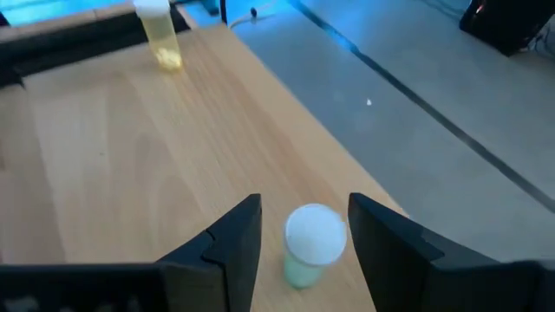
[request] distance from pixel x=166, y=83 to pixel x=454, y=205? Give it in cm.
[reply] 144.8 centimeters
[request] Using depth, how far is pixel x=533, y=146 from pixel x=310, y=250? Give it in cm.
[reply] 202.1 centimeters
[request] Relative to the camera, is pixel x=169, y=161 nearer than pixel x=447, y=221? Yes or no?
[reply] yes
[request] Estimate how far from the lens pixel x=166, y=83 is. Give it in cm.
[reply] 25.3 centimeters
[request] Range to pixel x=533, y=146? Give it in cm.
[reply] 156.7 centimeters
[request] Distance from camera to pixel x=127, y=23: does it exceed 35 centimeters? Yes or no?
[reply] yes
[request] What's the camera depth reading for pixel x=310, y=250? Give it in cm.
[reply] 11.6 centimeters
